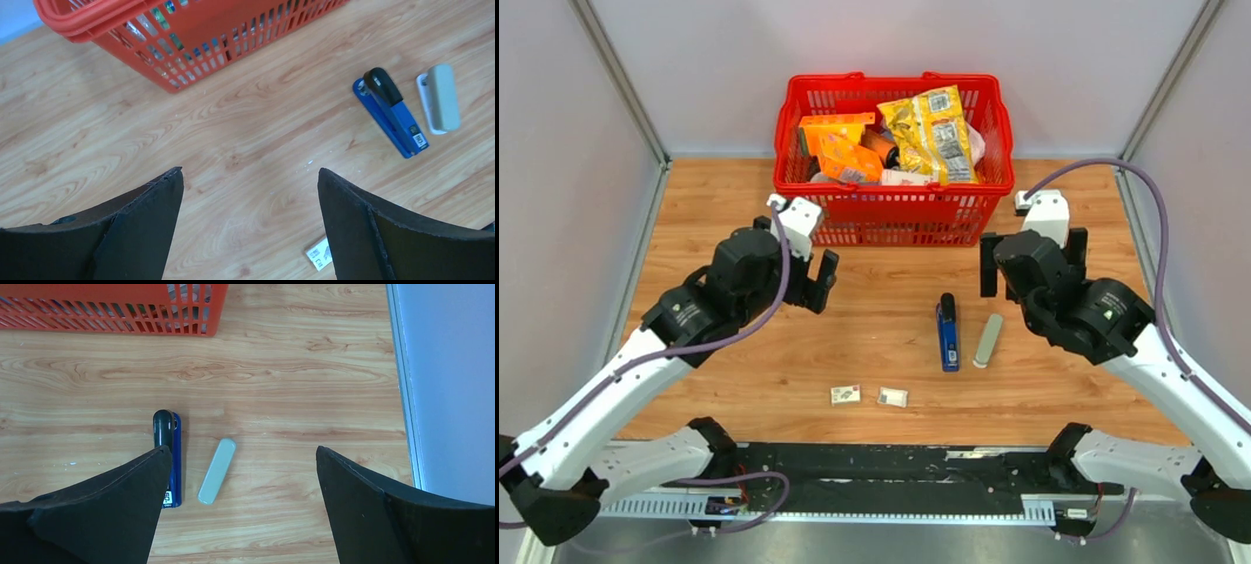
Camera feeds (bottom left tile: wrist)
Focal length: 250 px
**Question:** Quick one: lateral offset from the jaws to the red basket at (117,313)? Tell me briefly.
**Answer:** Looks like 0.178 m left.

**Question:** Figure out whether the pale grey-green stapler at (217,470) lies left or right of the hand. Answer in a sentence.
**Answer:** Pretty sure it's left.

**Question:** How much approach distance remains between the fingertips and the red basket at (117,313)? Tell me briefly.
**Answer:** About 0.264 m along the axis.

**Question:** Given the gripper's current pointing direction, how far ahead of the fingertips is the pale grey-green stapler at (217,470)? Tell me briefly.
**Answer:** Still 0.101 m.

